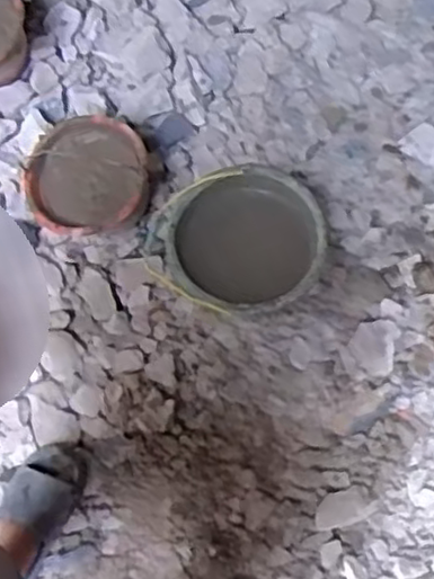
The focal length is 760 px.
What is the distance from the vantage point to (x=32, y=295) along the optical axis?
64.37 inches

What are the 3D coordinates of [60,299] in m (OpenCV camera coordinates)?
(-0.325, 0.018, 1.593)

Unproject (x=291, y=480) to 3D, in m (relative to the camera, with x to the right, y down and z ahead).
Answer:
(0.139, 0.353, 1.440)

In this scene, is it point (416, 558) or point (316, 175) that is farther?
point (316, 175)

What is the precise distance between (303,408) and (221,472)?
198 millimetres

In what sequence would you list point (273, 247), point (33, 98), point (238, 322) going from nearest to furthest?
1. point (273, 247)
2. point (238, 322)
3. point (33, 98)

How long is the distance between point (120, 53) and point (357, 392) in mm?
971

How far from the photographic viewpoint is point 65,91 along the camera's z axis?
1746 millimetres

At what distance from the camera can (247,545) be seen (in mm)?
1426

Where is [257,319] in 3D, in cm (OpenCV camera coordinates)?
(8.2, 5.8, 153.5)

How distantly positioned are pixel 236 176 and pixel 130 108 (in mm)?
478

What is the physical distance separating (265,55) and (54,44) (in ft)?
1.679

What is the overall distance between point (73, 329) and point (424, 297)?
2.350ft

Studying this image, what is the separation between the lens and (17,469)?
1.451 metres

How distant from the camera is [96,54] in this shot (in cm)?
180.1

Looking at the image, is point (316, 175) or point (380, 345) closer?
point (380, 345)

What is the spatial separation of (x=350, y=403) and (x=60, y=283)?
2.100 ft

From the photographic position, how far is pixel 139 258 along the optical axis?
159.8 centimetres

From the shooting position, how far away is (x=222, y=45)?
5.932 ft

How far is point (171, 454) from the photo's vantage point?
1.472 m

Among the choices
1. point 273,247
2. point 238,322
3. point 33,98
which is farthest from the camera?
point 33,98

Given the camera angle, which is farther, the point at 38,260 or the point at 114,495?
the point at 38,260

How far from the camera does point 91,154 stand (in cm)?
150.5
